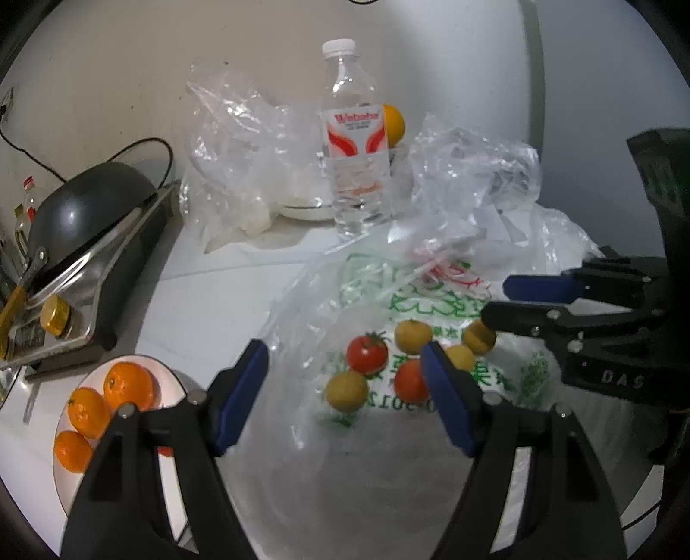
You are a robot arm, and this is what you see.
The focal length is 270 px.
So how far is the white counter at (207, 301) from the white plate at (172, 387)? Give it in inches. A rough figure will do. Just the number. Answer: 5
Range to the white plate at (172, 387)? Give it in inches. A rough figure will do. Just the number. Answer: 6
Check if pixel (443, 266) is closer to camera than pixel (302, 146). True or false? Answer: true
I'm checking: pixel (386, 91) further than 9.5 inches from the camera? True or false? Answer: true
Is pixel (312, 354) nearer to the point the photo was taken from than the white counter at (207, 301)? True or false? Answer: true
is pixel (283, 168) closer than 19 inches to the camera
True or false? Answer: true
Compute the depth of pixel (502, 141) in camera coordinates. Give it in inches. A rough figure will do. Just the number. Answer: 7
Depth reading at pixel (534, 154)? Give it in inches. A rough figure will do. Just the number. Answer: 7
